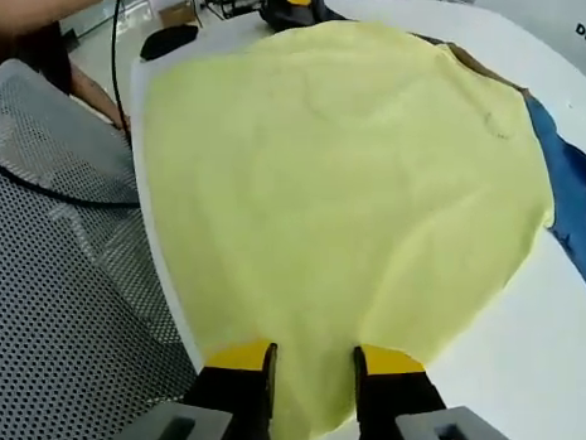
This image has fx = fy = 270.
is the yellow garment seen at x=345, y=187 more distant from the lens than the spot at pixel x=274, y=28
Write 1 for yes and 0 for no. 0
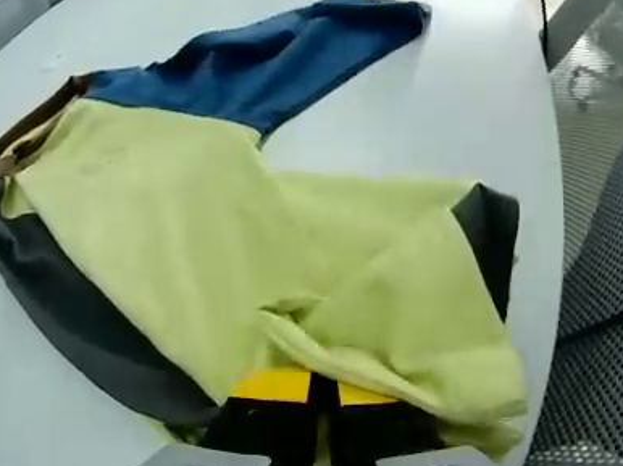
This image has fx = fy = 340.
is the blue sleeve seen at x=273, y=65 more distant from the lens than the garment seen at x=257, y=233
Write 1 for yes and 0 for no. 1
